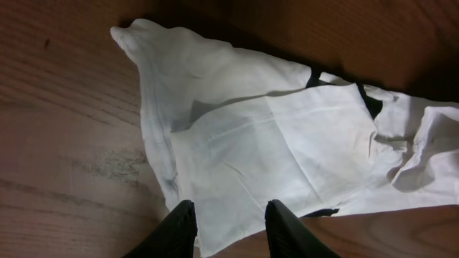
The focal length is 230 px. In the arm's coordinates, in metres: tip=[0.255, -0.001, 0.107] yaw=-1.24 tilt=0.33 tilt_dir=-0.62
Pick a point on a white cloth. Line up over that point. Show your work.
White cloth: pixel (255, 140)
Spot straight below the gripper: (197, 141)
Offset right in the image ≈ 0.048 m
Offset up in the image ≈ -0.002 m
Image right, in the arm's axes = (cos(yaw), sin(yaw)) = (cos(-1.24), sin(-1.24)) = (0.325, -0.946)
Image up, in the arm's axes = (-sin(yaw), cos(yaw)) = (0.946, 0.325)
Move = offset right × image right + offset up × image up = 0.048 × (0.325, -0.946) + (-0.002) × (0.946, 0.325) = (0.014, -0.046) m
Target = tip + move = (0.255, -0.001) + (0.014, -0.046) = (0.269, -0.047) m
Length of the move = √(0.014² + (-0.046)²) = 0.048 m
Lined up before the move (within 0.02 m)? 0.048 ≥ 0.02, so no
